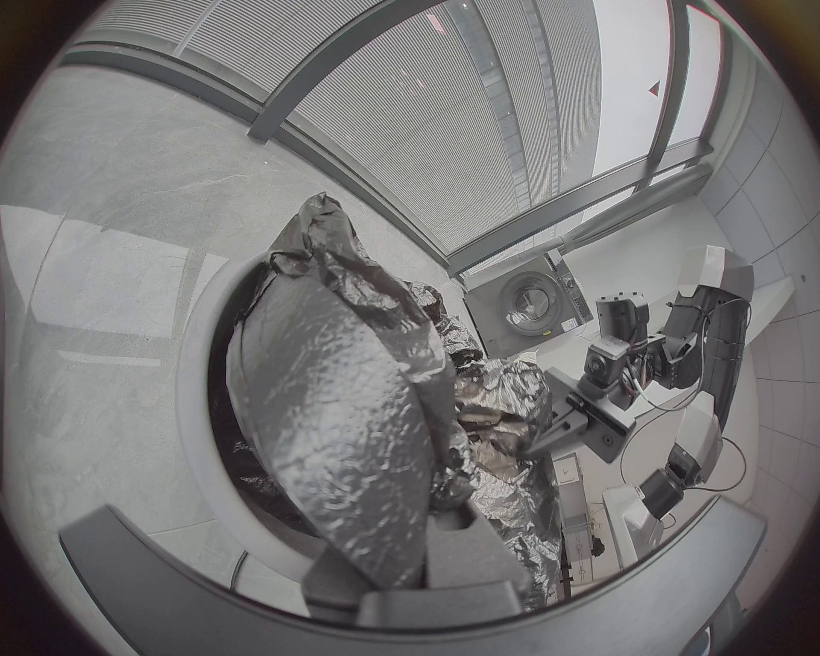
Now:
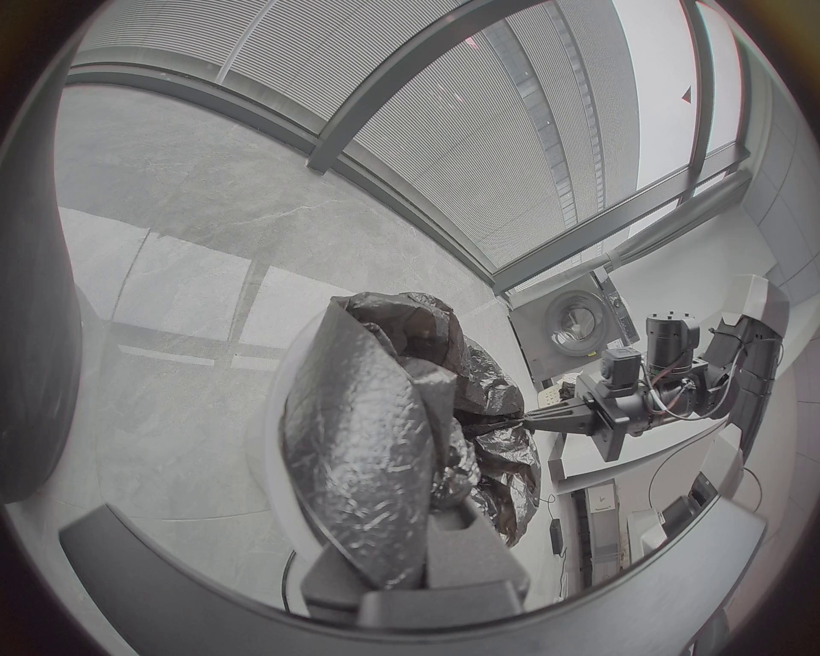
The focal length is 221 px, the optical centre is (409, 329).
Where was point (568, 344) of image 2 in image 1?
[523, 324]
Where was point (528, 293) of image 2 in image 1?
[482, 275]
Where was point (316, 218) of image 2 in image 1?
[251, 187]
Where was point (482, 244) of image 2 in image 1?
[436, 225]
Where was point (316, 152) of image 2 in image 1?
[258, 120]
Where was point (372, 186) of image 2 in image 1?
[318, 158]
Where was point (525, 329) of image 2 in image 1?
[480, 311]
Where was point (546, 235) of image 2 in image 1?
[500, 218]
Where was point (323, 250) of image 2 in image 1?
[256, 221]
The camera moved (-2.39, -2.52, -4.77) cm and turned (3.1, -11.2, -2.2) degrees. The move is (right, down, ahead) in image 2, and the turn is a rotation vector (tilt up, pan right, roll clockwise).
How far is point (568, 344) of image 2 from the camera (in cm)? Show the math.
Match in image 1: (523, 324)
Lens distortion: too large to triangulate
Depth by eye ~ 127.5 cm
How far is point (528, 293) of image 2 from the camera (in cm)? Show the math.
Match in image 1: (482, 275)
Lens distortion: too large to triangulate
Depth by eye ~ 163.6 cm
